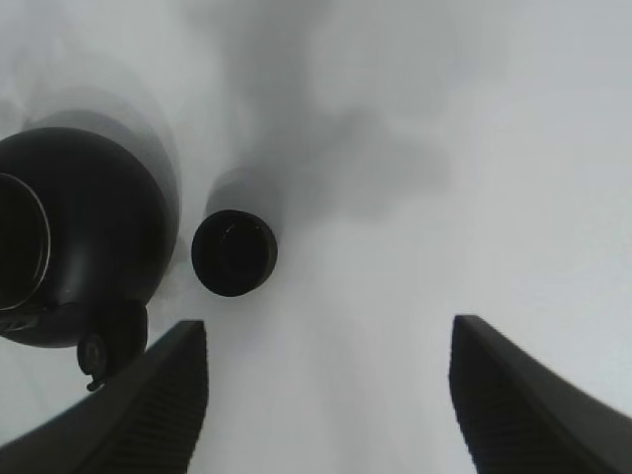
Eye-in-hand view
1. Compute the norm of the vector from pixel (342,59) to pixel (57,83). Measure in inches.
around 8 inches
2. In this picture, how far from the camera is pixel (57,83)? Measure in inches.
around 14 inches
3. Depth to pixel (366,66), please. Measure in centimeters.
around 29 centimeters
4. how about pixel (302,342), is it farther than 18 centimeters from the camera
yes
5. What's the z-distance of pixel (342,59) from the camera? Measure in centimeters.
around 30 centimeters
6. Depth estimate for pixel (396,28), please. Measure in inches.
around 11 inches
